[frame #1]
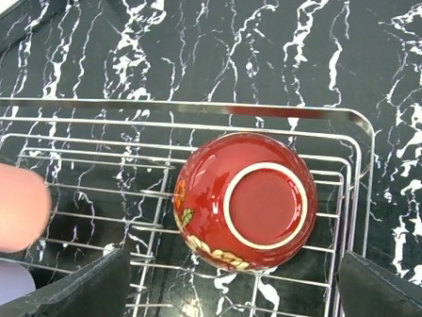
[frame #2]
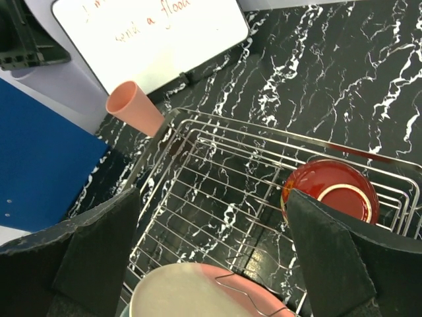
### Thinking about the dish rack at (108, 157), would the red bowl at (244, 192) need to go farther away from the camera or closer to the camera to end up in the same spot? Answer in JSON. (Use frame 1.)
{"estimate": "farther"}

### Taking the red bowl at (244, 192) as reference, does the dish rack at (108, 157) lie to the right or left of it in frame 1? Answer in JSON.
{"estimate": "left"}

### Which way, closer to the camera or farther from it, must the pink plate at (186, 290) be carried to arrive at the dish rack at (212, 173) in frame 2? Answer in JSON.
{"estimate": "farther"}

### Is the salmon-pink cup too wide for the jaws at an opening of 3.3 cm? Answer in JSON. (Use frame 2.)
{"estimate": true}

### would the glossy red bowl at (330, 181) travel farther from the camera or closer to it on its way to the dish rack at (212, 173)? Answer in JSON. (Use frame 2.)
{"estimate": "farther"}

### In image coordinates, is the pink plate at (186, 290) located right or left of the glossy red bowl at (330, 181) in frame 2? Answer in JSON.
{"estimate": "left"}

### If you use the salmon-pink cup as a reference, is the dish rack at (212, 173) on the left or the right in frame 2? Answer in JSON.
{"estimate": "right"}

